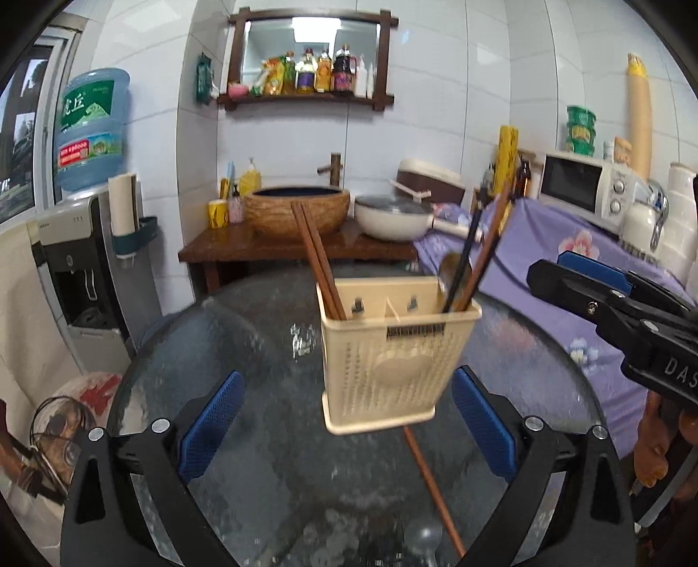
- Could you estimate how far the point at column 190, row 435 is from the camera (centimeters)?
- I'd say 6.4 cm.
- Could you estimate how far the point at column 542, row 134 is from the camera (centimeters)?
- I'd say 84.8 cm.
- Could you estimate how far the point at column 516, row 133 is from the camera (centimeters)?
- I'd say 92.6 cm.
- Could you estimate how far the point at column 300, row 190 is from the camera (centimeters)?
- I'd say 105.2 cm.
